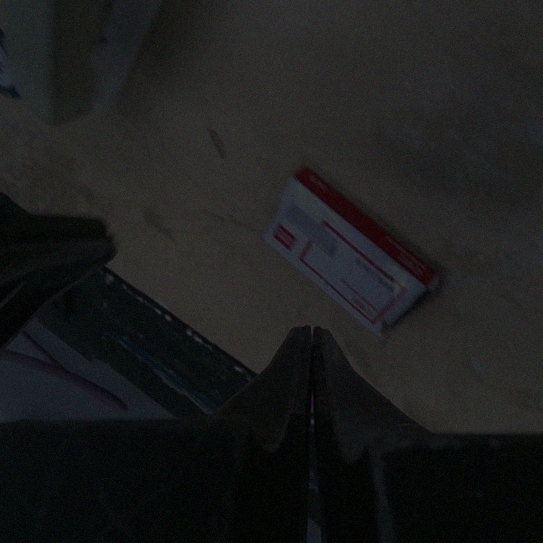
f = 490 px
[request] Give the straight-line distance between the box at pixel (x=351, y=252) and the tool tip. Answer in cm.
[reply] about 6.1 cm
